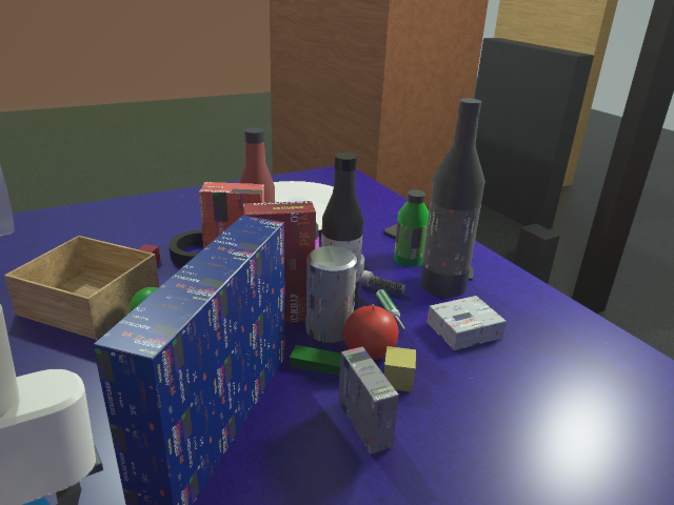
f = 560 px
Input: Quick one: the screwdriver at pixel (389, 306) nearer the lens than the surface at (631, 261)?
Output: Yes
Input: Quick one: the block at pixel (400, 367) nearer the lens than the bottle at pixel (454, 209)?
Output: Yes
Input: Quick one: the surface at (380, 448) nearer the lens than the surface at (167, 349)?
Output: No
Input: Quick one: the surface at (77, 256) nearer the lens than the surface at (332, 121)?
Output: Yes
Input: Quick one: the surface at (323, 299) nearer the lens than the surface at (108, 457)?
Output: No
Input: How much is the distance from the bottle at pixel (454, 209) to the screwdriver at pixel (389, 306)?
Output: Straight line: 0.172 meters.
